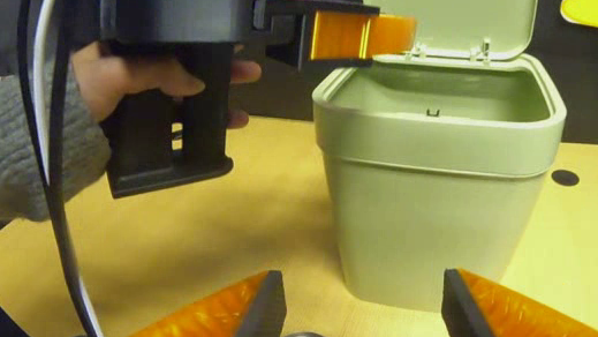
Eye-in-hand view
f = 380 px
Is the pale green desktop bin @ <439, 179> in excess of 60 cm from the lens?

no

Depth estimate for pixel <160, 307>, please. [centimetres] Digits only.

42.6

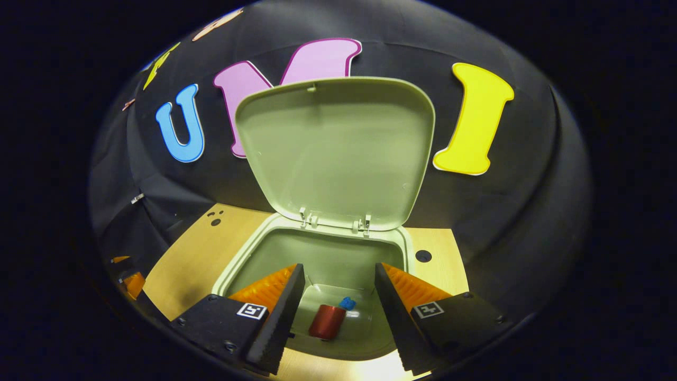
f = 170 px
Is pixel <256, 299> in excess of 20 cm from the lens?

no

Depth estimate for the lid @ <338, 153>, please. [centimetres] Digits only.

15.2

